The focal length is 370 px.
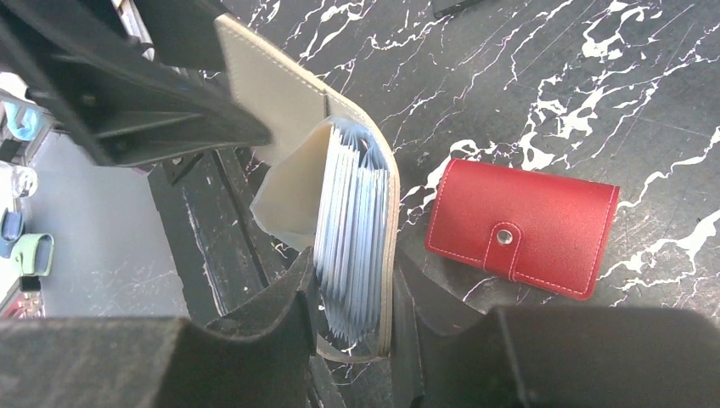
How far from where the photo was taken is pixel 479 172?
0.248 metres

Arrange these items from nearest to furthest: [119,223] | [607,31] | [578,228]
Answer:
[578,228] < [607,31] < [119,223]

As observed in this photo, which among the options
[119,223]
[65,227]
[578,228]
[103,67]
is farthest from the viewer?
[65,227]

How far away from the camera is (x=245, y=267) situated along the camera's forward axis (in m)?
0.403

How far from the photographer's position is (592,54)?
249 millimetres

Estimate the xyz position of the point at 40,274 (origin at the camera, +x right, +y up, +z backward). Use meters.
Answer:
(-0.588, -0.122, -0.668)

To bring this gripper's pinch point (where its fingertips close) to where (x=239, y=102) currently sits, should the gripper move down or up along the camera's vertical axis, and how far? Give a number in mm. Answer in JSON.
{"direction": "up", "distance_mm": 70}

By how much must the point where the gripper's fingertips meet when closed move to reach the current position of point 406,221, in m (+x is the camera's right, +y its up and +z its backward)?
(0.040, 0.008, -0.156)

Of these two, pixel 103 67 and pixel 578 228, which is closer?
pixel 103 67

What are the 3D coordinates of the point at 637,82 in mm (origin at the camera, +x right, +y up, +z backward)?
(177, 80, -233)

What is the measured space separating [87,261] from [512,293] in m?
0.650

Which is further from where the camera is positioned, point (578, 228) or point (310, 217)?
point (578, 228)

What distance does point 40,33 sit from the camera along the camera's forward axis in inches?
5.24

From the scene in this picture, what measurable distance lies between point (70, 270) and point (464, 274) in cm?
67.6

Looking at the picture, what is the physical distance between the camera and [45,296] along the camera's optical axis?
0.666 metres

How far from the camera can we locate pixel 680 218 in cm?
21.3

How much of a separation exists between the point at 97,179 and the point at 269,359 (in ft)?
2.342

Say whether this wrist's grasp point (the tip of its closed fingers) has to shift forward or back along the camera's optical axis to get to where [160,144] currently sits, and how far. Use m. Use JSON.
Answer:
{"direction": "forward", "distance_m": 0.042}

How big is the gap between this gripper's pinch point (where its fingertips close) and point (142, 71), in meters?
0.117

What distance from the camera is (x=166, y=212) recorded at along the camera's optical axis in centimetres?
49.0

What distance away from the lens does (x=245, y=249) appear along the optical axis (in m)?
0.407

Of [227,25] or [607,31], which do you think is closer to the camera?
[227,25]

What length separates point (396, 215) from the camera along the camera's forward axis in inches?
4.79

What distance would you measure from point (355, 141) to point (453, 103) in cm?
19.1

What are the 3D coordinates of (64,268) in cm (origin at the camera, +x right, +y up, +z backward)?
(-52.1, -10.6, -63.9)

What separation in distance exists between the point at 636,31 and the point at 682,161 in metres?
0.090

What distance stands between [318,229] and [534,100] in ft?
0.707
